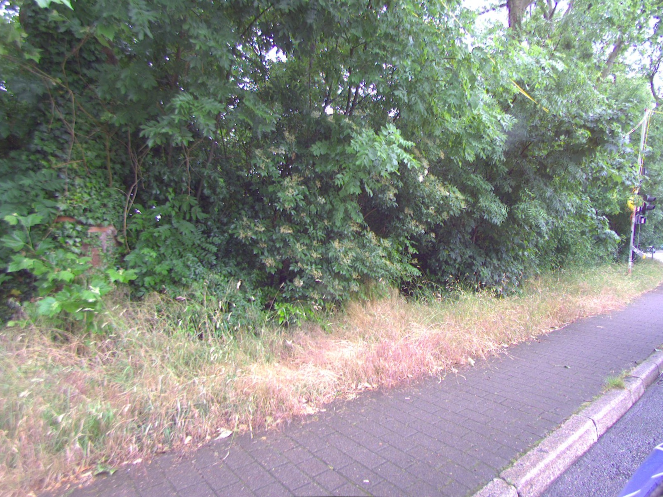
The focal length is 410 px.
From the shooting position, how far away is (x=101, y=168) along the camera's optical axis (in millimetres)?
4098

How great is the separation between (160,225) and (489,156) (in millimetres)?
5345

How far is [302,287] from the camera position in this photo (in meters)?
4.95

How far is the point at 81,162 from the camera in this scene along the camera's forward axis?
3.96 metres

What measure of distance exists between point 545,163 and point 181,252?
6743 mm

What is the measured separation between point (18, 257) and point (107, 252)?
876 mm

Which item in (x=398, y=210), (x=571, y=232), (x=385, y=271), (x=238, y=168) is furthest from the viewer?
(x=571, y=232)

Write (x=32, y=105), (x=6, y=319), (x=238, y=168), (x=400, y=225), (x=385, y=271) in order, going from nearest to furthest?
1. (x=6, y=319)
2. (x=32, y=105)
3. (x=238, y=168)
4. (x=385, y=271)
5. (x=400, y=225)

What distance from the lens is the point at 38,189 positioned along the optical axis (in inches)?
149

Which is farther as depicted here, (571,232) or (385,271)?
(571,232)

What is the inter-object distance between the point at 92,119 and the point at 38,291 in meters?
1.64

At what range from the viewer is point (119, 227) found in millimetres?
4264

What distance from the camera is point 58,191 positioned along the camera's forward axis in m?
3.88

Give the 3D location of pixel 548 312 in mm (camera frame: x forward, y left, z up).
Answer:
(6693, -3554, -1015)

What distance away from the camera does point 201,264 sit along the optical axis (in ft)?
16.0

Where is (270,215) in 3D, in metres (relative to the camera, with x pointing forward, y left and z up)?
(4.94, 0.73, 0.38)

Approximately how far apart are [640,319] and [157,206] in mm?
8353

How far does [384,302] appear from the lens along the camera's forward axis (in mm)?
6430

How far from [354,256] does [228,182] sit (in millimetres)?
1666

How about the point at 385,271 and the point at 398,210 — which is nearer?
the point at 385,271

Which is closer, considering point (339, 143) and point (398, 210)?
point (339, 143)

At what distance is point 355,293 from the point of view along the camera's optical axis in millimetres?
5984

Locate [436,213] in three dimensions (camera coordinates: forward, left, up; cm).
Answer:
(707, -182, 58)
